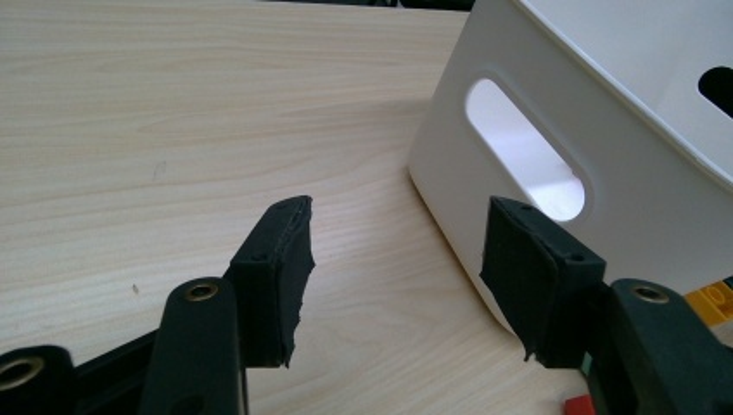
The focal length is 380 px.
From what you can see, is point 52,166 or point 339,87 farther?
point 339,87

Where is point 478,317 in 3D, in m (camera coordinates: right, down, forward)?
(0.070, 0.069, 0.234)

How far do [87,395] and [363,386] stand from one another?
0.15 meters

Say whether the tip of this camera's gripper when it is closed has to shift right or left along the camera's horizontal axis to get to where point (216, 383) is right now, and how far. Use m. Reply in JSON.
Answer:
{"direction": "left", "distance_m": 0.030}

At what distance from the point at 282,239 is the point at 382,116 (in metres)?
0.26

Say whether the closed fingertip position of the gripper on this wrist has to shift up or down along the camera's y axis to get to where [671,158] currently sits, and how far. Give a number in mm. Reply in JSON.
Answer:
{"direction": "up", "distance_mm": 24}

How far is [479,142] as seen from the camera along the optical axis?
20.3 cm

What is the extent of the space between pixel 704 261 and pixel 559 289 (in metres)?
0.10

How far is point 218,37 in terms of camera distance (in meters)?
0.34

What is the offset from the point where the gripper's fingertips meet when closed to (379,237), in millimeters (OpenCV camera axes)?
(-1, 13, 138)

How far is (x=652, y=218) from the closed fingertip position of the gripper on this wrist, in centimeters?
9.6

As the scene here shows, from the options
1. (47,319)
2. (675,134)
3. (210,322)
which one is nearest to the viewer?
(210,322)

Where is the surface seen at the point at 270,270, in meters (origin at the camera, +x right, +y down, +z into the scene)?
(-0.018, 0.012, 0.072)

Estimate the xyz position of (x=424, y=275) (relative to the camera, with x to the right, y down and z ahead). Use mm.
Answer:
(37, 44, 242)

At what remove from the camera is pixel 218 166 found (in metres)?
0.25

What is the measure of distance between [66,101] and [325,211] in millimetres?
192

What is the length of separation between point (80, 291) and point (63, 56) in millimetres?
197

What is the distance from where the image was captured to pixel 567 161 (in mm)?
158

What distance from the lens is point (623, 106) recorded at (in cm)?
13.3

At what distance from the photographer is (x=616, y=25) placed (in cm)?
28.4

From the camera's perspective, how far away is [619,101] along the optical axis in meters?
0.13

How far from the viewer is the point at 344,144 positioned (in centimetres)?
29.6

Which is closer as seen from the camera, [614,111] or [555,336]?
[555,336]

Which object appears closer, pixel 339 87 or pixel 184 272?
pixel 184 272

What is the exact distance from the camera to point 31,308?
6.95 inches

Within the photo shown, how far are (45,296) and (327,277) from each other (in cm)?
14.0

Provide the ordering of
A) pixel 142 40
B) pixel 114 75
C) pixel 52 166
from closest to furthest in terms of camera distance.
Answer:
pixel 52 166
pixel 114 75
pixel 142 40
